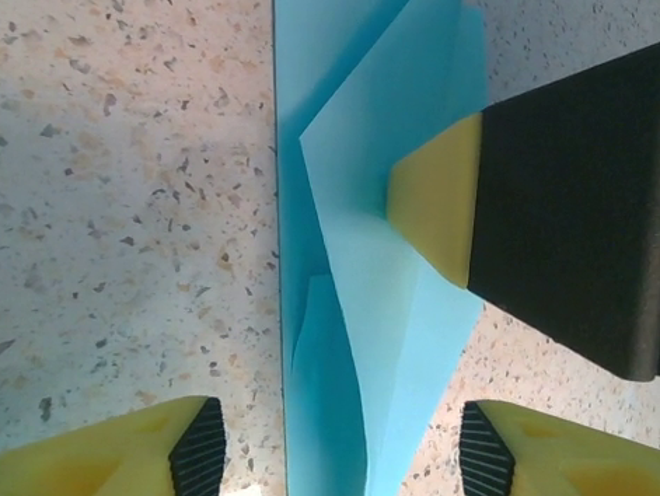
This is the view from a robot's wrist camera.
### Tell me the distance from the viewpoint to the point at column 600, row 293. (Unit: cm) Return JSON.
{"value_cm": 9.7}

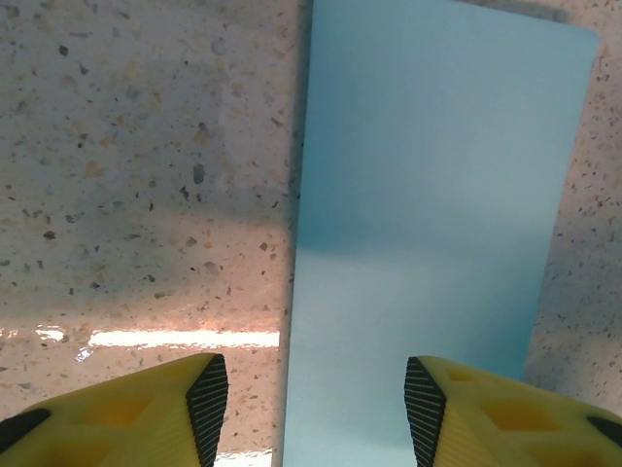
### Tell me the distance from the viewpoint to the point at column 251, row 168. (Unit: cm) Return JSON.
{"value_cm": 11.0}

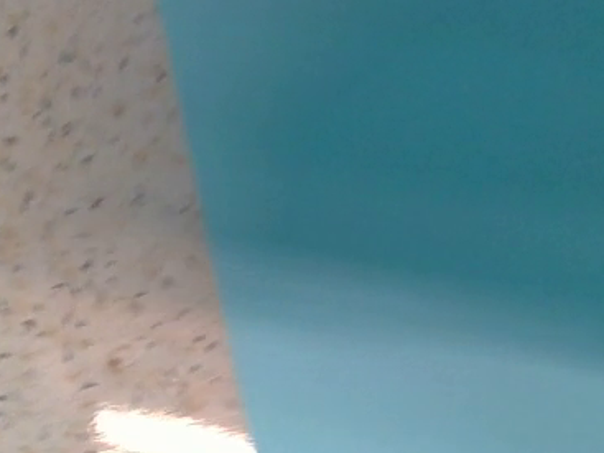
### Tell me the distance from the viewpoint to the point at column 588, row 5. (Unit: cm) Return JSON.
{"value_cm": 12.5}

